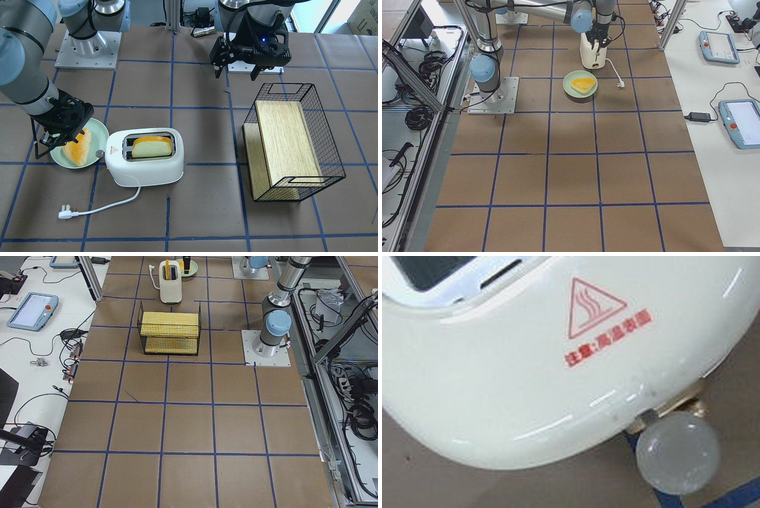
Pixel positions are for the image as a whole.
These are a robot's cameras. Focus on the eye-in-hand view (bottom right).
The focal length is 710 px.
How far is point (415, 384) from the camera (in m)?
0.195
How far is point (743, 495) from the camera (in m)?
0.347
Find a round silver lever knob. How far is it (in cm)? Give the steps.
Location: (680, 453)
Opposite edges: (645, 481), (713, 428)
Size in the image = √((713 − 645)² + (481 − 428)²) = 86 px
Actual size ≈ 2.5 cm
Depth = focal length × actual size ÷ size in the image = 710 × 2.5 ÷ 86 = 20.6 cm
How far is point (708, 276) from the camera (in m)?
0.187
